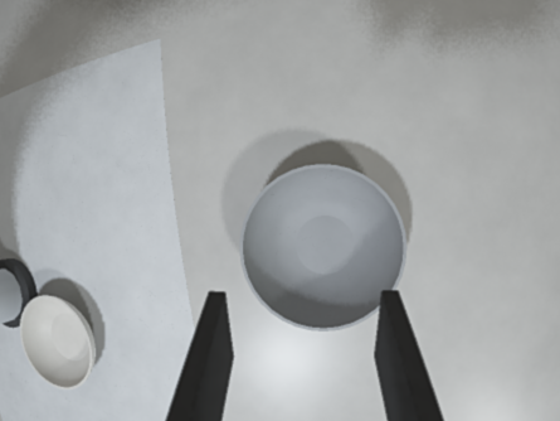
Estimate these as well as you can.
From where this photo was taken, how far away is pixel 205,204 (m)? about 0.415 meters
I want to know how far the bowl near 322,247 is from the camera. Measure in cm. about 39.2 centimeters
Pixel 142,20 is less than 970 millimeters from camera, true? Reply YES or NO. YES
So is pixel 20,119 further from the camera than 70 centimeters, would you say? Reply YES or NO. NO
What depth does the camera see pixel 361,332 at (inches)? about 15.3 inches
